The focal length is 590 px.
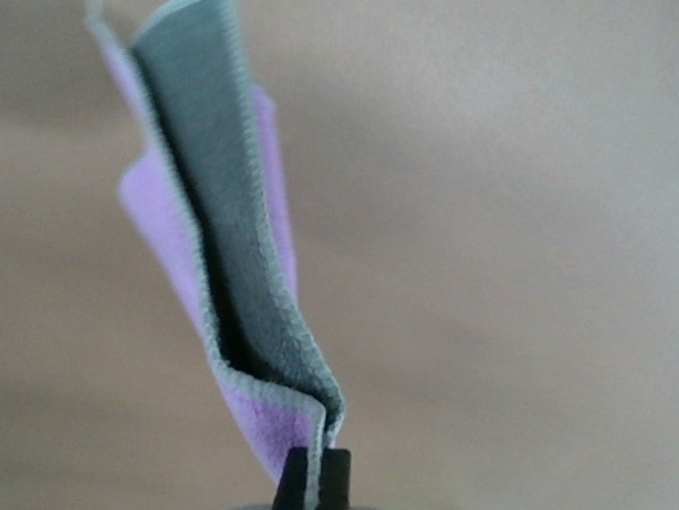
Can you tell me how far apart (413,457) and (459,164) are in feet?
1.19

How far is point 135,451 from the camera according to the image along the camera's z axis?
574 millimetres

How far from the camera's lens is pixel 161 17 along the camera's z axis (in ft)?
0.67

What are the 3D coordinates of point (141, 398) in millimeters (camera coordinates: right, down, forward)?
(-184, 134, 549)

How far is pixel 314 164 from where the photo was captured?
49.5 centimetres

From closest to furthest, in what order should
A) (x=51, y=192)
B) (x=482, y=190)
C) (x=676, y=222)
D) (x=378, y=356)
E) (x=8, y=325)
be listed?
(x=51, y=192)
(x=8, y=325)
(x=482, y=190)
(x=378, y=356)
(x=676, y=222)

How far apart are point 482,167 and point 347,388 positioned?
0.855 feet

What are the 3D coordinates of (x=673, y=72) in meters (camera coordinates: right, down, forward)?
(0.317, -0.172, 0.557)

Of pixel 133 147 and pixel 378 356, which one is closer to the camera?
pixel 133 147

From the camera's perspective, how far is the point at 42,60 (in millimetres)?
409

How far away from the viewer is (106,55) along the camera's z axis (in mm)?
418

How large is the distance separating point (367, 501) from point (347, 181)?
1.362ft

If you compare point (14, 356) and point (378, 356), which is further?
point (378, 356)

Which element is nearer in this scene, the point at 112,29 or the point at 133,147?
the point at 112,29

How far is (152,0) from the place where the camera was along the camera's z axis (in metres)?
0.41

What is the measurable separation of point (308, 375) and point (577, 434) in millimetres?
707

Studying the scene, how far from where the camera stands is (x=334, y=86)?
18.54 inches

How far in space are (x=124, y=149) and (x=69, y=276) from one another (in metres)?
0.12

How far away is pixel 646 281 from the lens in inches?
26.68

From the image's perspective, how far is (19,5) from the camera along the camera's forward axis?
15.43 inches

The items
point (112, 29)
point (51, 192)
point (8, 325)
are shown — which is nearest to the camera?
point (112, 29)

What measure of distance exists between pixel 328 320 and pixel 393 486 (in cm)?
27.1

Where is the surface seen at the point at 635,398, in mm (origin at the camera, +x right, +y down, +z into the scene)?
(400, 194, 778)
